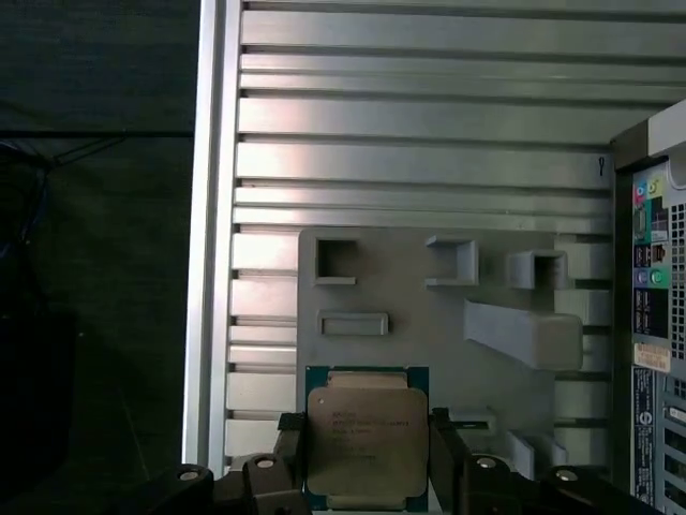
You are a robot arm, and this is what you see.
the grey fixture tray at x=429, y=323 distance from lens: 14.2 inches
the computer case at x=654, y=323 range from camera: 12.7 inches
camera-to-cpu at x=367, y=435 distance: 5.9 inches
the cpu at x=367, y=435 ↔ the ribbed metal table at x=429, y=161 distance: 10.9 inches
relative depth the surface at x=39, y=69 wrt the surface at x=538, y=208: 34.9 inches
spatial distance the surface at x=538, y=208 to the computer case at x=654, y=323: 4.9 inches
